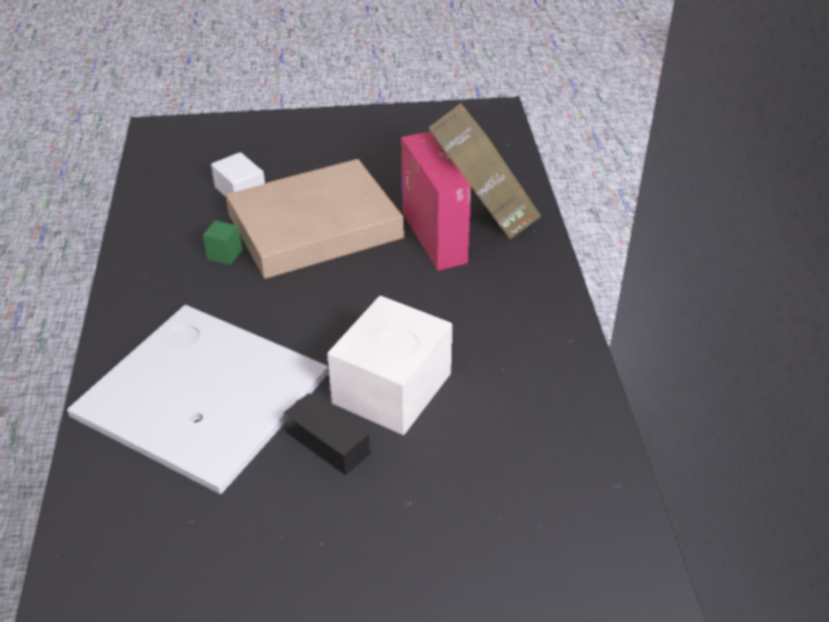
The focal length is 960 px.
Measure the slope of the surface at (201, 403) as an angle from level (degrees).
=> 0 deg
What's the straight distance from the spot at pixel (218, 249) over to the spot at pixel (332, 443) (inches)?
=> 13.0 in
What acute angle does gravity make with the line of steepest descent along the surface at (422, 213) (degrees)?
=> 0 deg
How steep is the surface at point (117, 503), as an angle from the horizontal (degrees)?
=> 0 deg
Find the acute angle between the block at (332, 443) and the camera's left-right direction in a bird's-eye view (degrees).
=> 41 deg
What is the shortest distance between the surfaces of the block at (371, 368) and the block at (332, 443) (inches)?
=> 0.9 in
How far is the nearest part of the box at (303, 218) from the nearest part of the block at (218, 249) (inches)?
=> 0.3 in
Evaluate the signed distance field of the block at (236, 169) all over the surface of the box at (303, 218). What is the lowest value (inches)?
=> 0.4 in
